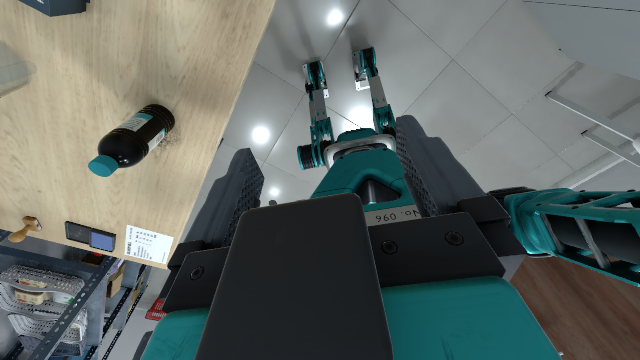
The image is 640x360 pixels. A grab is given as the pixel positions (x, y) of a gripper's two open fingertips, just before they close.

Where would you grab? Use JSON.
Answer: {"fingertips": [[91, 143], [133, 170]]}

